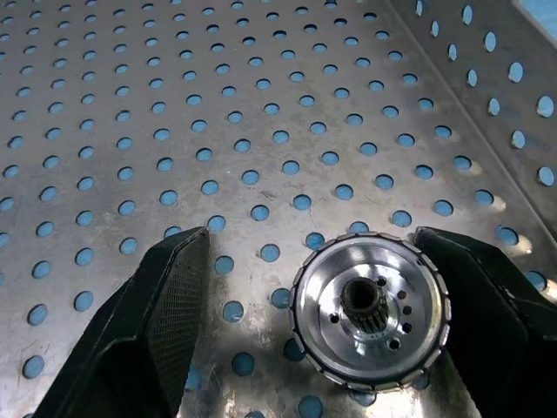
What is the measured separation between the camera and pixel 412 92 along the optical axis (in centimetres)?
13.9

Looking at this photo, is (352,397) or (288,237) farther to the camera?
(288,237)

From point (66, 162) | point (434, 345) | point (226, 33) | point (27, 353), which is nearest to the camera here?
point (434, 345)

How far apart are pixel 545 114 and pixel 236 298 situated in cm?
10.7

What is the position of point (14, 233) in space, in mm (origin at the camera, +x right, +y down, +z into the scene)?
(-95, 8, 125)

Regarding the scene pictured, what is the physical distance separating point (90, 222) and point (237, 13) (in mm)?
126

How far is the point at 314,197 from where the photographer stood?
4.72 inches

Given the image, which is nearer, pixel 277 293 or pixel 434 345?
pixel 434 345

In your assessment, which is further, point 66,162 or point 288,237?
point 66,162

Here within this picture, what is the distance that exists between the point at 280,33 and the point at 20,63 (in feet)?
0.44

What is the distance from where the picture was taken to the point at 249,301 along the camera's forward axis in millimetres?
106

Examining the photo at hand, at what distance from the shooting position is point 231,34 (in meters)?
0.17

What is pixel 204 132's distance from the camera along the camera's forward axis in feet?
0.45

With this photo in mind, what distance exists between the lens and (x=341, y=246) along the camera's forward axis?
9.0 centimetres

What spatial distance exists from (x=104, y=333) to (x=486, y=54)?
0.450 feet

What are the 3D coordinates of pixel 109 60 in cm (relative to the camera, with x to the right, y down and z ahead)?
(-8.1, -7.5, 16.7)

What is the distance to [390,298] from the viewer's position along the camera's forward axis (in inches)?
3.19

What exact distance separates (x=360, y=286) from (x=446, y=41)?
10.9 cm

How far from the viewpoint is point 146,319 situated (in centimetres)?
6.1

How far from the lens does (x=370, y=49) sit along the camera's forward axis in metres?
0.15

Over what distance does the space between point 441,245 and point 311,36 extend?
0.12m

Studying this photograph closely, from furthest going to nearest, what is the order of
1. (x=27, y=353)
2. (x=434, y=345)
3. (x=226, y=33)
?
(x=226, y=33) → (x=27, y=353) → (x=434, y=345)

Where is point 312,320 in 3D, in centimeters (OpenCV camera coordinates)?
(0.9, 2.6, 8.4)
